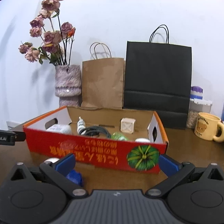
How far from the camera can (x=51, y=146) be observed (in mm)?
248

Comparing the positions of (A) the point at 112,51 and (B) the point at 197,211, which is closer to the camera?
(B) the point at 197,211

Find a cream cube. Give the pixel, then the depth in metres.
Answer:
(127, 125), 0.393 metres

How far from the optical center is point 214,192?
0.039 m

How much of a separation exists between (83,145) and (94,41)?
0.538 metres

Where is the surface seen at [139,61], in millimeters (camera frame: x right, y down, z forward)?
(98, -187, 439)

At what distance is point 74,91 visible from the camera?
55.7 centimetres

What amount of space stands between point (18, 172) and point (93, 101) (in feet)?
1.685

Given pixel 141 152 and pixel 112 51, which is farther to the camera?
pixel 112 51

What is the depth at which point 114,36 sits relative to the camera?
0.536 metres

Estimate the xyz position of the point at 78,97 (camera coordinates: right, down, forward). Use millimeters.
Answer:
(-161, -71, 610)

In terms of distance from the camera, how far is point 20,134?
18.8 cm

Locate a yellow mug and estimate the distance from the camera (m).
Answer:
(208, 126), 0.333 m

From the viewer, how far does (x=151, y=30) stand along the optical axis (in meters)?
0.481

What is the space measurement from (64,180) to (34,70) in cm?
88.1

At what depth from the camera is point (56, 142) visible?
24.0 cm

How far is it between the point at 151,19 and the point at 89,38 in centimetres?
31.7

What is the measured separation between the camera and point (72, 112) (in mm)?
467

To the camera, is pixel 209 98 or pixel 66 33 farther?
pixel 209 98

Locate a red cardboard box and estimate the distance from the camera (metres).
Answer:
(99, 151), 0.223 metres
